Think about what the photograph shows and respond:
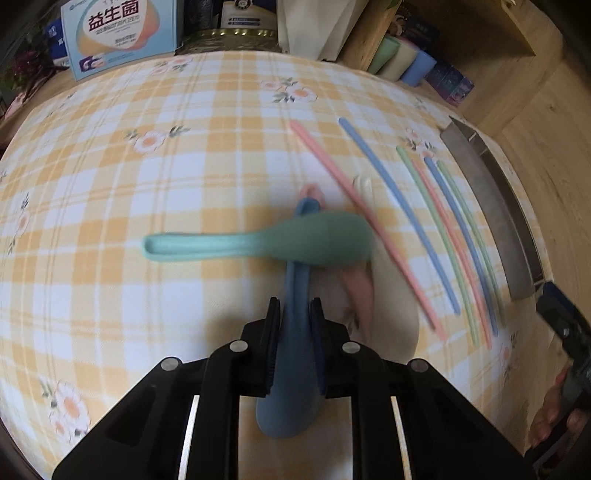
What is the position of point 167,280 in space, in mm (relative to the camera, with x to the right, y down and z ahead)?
(-77, 21, 122)

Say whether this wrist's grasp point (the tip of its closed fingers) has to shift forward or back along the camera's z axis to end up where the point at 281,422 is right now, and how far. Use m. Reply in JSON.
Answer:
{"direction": "back", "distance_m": 0.038}

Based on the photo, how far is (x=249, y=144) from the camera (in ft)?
0.572

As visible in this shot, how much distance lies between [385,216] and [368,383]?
14.6 cm

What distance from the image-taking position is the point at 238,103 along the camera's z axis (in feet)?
0.640

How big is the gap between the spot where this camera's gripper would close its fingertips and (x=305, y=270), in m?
0.022

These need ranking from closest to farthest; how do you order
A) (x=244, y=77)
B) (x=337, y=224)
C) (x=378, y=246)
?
(x=337, y=224), (x=378, y=246), (x=244, y=77)

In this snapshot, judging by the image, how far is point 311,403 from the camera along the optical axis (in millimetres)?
103

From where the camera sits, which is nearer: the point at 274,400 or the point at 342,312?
the point at 274,400

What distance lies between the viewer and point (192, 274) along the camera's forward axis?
12.7 centimetres

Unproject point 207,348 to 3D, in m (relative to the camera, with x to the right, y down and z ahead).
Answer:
(-0.049, 0.058, 0.113)

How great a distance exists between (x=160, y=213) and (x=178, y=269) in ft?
0.143

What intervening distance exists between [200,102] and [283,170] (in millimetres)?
126

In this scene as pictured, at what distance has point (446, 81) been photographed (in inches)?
16.71

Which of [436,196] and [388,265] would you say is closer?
[388,265]

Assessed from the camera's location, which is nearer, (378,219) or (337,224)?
(337,224)

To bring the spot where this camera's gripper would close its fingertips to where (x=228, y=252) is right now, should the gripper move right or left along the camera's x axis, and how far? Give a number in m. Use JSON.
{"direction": "left", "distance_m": 0.040}

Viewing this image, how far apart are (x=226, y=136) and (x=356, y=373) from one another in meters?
0.191

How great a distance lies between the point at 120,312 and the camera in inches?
4.17

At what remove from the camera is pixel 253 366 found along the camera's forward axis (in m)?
0.071

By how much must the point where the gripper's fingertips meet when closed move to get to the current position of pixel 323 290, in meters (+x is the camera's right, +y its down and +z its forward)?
(0.019, -0.006, 0.011)

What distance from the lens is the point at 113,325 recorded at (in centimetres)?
10.2

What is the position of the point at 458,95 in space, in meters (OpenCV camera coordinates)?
(0.488, -0.442, 0.424)

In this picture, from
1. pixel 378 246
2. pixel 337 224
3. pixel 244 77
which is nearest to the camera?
pixel 337 224

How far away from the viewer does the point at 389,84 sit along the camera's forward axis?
31.4cm

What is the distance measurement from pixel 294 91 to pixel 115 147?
0.203 m

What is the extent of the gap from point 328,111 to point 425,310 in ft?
0.724
